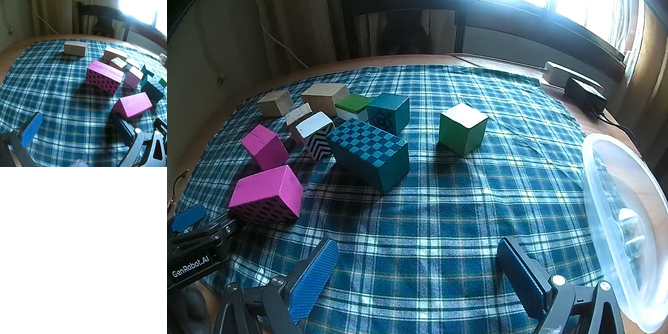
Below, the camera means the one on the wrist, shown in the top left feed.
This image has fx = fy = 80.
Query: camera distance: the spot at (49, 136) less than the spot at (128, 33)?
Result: yep
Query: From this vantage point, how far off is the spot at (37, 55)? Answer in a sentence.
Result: That's 21.1cm.
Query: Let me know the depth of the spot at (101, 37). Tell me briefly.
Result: Maybe 36.8cm.
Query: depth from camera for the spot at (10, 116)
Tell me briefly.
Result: Close to 9.0cm.
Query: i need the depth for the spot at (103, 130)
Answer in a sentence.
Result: It's about 9.8cm away.
